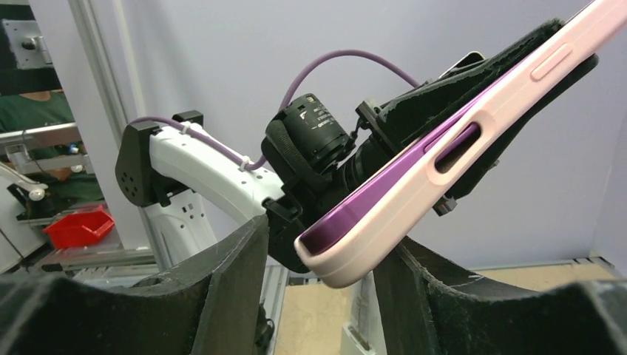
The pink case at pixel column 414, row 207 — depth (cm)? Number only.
9
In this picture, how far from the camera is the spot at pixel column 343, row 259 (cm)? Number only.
9
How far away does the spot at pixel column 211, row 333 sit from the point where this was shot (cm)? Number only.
7
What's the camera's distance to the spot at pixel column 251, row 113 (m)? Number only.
0.70
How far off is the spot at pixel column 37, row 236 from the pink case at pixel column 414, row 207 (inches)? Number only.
125
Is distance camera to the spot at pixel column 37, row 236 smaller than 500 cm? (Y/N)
Y
